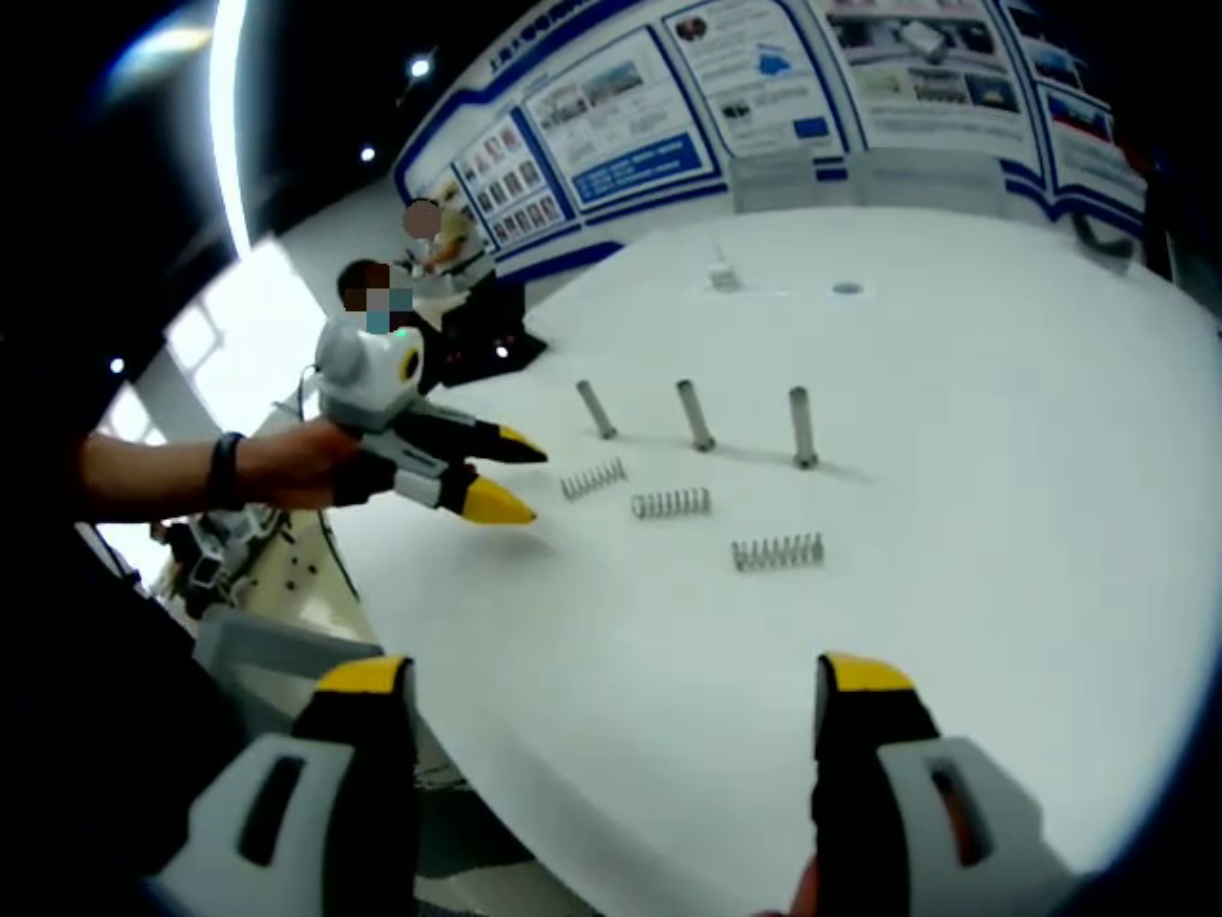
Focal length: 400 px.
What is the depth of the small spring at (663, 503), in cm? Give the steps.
True span ≈ 5.2 cm
Edges: (633, 507), (709, 499)
Apparent span = √((709 - 633)² + (507 - 499)²) = 76 px
Depth = focal length · true span / apparent span = 400 · 5.2 / 76 = 27.4 cm
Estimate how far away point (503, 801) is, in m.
0.16
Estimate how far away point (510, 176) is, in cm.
247.0
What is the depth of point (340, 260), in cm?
307.8
